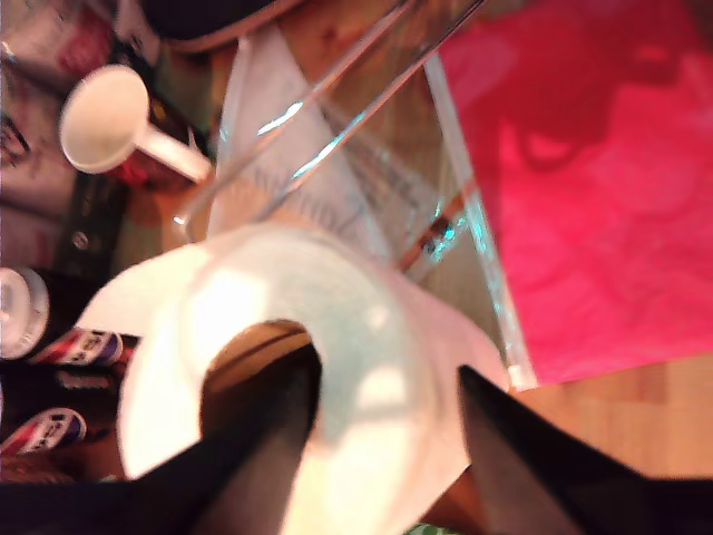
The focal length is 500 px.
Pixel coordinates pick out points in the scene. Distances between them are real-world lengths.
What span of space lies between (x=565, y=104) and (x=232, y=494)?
0.338m

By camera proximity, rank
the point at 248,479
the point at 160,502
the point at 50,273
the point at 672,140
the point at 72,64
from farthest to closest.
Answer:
the point at 72,64 → the point at 50,273 → the point at 672,140 → the point at 248,479 → the point at 160,502

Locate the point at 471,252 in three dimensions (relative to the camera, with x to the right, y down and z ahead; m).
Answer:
(0.074, -0.015, 0.345)

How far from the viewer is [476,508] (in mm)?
314

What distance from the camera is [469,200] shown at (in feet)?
1.156

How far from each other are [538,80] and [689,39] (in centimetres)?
9.3

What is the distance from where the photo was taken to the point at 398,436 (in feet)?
0.422

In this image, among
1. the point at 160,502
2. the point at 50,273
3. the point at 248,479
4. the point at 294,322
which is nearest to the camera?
the point at 160,502

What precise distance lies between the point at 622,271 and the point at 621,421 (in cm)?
8.9

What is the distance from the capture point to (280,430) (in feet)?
0.347

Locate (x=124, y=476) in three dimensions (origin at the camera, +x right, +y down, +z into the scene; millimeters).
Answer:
(-192, 162, 406)

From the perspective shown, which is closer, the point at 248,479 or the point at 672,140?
the point at 248,479

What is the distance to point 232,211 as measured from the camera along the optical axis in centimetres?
42.1

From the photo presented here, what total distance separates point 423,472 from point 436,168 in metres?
0.262

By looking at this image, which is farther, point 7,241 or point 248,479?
point 7,241

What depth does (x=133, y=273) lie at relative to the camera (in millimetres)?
168

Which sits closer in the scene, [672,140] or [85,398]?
[672,140]

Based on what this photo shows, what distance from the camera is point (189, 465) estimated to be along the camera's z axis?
8.5 cm

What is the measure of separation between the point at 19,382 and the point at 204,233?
0.168 metres

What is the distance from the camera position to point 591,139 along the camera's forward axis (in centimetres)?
33.2

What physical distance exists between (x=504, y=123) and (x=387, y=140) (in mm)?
86

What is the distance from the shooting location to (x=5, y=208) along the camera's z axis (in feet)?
1.265

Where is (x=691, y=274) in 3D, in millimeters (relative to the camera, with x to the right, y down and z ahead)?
(192, 1, 297)
